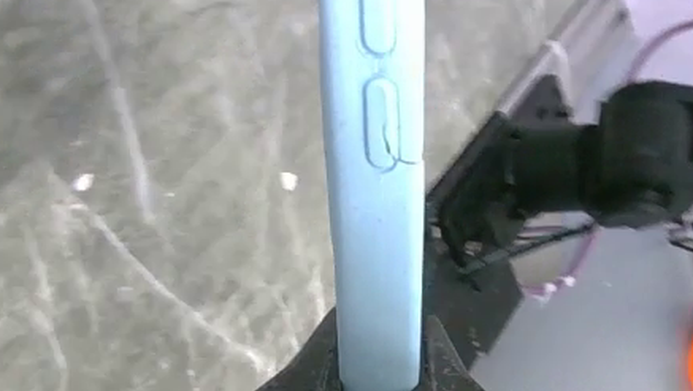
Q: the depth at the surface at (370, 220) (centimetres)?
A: 8.4 centimetres
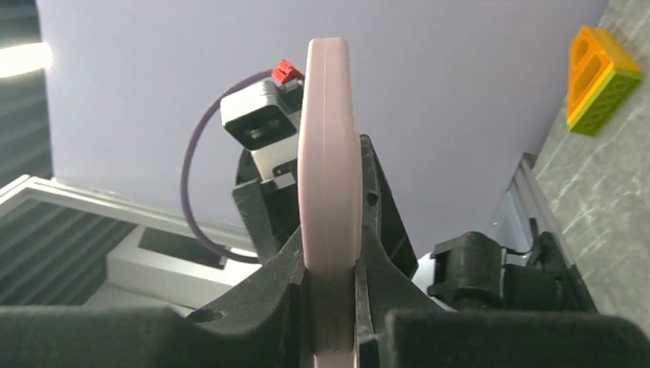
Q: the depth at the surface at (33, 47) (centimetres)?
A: 239.3 centimetres
